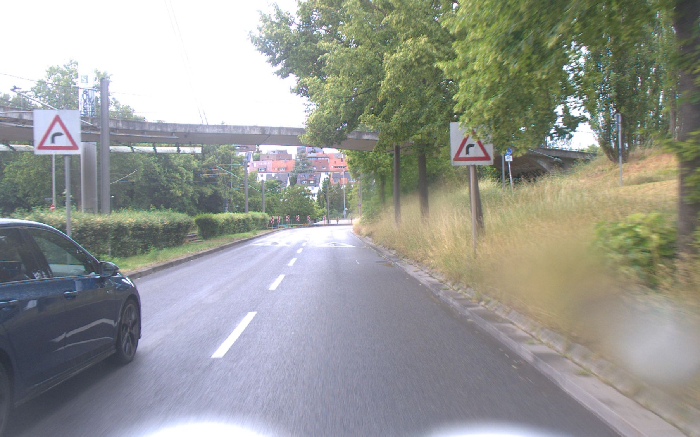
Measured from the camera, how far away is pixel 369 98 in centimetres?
1778

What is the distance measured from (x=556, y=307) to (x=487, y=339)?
874 mm

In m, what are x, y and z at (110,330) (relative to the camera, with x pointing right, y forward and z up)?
(-2.13, 5.61, -0.96)

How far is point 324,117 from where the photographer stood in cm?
1835

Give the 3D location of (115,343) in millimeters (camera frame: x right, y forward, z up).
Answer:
(-2223, 5949, -1132)

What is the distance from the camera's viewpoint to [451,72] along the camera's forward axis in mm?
11379

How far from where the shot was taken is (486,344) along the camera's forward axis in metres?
7.02

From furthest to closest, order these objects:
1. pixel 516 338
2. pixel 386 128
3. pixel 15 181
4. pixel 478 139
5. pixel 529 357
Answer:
pixel 15 181
pixel 386 128
pixel 478 139
pixel 516 338
pixel 529 357

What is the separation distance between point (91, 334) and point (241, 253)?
17443mm

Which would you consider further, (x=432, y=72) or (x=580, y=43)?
(x=432, y=72)

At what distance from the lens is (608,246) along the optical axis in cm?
725

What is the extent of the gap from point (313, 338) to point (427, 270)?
765 centimetres

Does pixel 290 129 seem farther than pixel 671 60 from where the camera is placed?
Yes

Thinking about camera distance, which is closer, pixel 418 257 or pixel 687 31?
pixel 687 31

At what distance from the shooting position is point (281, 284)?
1317cm

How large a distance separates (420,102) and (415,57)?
5.22 m

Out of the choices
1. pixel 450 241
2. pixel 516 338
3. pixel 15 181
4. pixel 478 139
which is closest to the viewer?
pixel 516 338

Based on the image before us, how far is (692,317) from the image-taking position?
14.2 ft

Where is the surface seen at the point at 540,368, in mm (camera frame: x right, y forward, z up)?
(1870, 6144, -1403)

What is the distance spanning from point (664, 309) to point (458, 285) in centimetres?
662

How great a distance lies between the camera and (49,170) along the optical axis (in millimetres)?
68093

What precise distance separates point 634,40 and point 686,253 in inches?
151

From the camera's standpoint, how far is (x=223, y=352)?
6783mm
